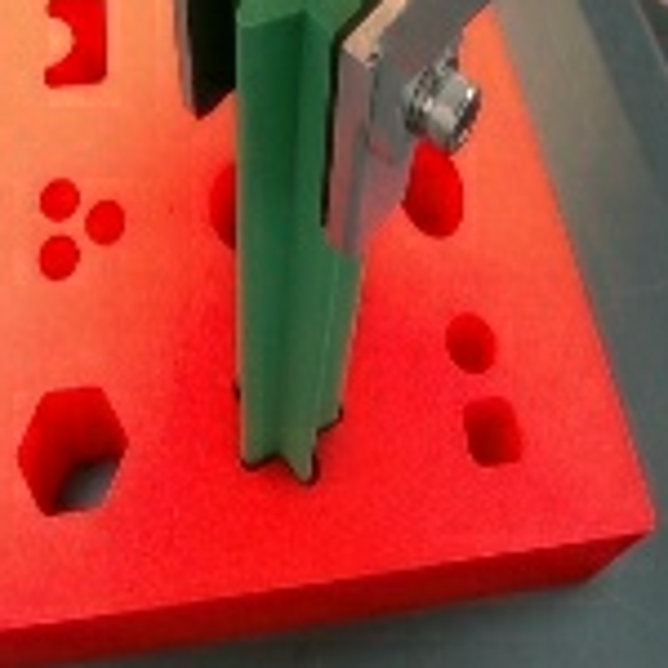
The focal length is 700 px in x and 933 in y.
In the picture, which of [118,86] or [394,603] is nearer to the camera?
[394,603]

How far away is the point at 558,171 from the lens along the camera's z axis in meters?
0.355

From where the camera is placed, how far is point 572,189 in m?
0.352

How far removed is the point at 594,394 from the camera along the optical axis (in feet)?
0.830

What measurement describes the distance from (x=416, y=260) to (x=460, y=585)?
0.087 m

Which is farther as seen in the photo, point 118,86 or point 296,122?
point 118,86

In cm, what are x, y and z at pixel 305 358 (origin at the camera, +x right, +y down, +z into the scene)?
(-0.8, 0.5, 18.6)

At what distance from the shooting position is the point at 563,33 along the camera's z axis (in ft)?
1.291

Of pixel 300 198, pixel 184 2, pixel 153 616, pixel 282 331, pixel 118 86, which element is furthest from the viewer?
pixel 118 86

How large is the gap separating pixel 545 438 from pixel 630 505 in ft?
0.098

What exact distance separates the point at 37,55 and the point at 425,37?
220 mm

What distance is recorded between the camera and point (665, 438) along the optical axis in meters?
0.309

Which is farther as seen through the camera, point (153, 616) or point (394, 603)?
point (394, 603)

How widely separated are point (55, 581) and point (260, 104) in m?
0.131

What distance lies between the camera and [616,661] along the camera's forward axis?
27.1cm

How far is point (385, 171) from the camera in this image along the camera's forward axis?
0.433 feet

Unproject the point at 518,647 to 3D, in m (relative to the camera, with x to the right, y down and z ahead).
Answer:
(0.066, 0.086, 0.267)

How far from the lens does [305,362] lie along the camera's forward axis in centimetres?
18.7

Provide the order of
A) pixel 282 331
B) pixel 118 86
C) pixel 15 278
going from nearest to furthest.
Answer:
1. pixel 282 331
2. pixel 15 278
3. pixel 118 86

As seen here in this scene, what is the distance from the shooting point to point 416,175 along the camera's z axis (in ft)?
0.989

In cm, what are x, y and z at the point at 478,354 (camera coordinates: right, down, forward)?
(5.2, 0.5, 26.4)

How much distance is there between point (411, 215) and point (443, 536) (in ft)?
0.405
